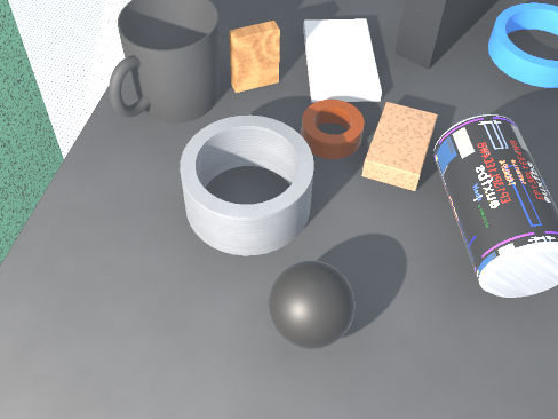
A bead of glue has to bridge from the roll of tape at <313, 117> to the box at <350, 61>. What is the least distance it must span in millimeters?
15
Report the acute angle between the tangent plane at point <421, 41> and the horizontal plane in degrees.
90
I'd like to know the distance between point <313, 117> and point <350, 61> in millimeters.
87
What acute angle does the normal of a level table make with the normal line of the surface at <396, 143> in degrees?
0
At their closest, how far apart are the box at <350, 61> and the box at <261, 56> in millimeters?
28
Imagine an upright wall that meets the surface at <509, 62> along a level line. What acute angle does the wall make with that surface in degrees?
0
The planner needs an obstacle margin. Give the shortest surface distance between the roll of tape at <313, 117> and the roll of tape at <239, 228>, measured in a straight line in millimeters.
25
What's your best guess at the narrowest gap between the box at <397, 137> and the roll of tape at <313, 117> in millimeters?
11
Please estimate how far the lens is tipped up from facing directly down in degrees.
37
